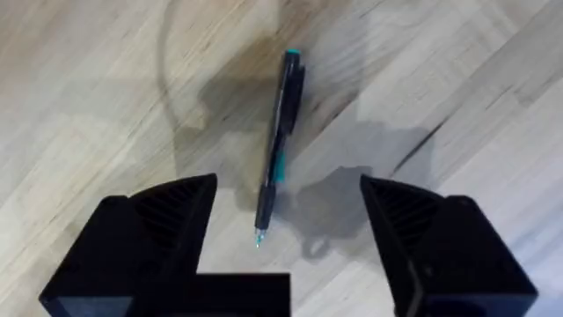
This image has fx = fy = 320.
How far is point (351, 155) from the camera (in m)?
0.232
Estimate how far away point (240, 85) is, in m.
0.221
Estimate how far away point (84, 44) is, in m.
0.217
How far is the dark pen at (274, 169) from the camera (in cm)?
23.5
